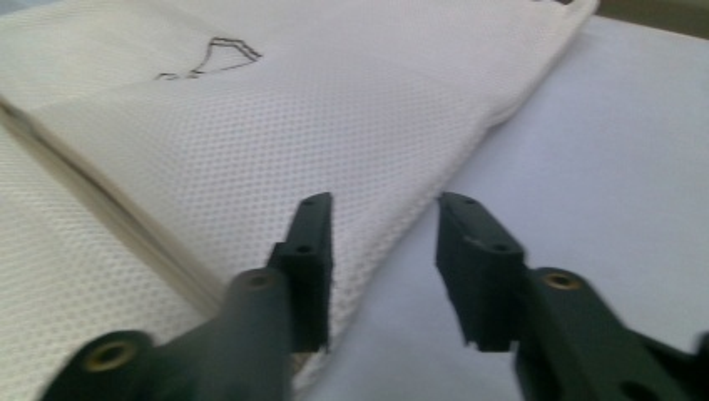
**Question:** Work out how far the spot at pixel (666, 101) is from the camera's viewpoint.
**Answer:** ~23.6 centimetres.

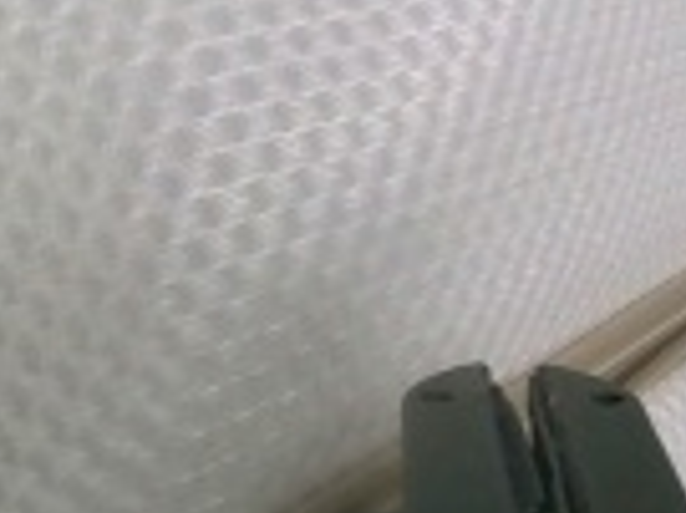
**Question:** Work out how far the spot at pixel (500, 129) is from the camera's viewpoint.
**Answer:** ~15.6 centimetres.

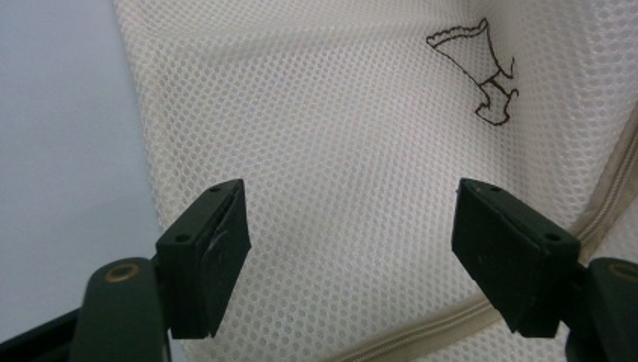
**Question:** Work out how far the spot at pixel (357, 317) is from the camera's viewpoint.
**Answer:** ~14.4 centimetres.

